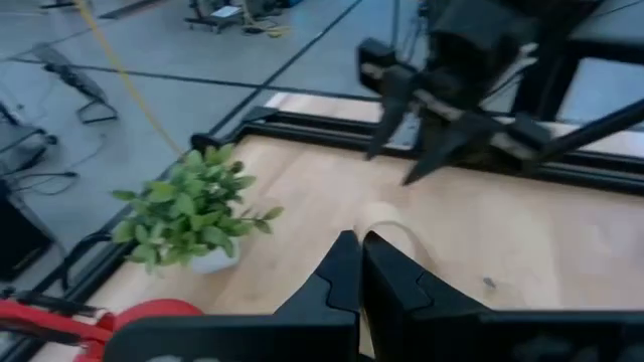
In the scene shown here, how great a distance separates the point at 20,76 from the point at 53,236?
9.459ft

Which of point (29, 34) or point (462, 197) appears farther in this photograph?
point (29, 34)

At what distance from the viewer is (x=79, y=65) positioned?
3.561 m

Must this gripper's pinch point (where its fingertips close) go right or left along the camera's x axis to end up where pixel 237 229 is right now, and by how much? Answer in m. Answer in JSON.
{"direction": "left", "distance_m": 0.103}

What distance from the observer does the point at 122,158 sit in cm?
216.8

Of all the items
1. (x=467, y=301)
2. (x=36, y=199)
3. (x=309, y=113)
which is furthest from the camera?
(x=36, y=199)

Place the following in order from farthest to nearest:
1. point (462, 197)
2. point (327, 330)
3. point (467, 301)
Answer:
point (462, 197), point (467, 301), point (327, 330)

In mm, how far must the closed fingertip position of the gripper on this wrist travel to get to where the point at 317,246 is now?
339

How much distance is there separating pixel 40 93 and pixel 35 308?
384.4 centimetres

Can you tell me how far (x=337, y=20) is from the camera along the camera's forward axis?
4.038m

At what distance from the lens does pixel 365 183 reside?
0.527 metres

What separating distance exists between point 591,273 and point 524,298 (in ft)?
0.306

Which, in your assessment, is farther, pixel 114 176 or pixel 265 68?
pixel 265 68

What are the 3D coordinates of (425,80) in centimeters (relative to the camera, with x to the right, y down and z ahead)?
(8.7, -9.0, 28.3)

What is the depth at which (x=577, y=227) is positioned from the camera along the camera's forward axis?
16.90 inches

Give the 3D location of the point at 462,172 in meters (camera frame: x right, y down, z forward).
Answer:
(0.224, -0.020, 0.529)

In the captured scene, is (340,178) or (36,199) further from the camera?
(36,199)

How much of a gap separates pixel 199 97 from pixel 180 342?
3.026 meters

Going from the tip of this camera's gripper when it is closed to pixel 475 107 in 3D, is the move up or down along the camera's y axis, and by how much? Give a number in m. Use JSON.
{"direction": "up", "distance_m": 0.083}

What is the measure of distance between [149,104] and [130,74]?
0.839 metres

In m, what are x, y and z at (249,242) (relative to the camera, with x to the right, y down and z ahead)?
(-0.106, 0.082, 0.457)

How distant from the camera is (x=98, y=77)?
10.744 feet

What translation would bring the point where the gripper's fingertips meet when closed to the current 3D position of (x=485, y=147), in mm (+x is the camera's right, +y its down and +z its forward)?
(126, -51, 164)

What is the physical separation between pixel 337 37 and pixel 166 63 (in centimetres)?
184.8

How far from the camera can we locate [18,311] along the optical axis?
25.8 cm

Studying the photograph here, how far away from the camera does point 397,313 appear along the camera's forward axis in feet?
0.214

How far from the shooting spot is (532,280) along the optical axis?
380mm
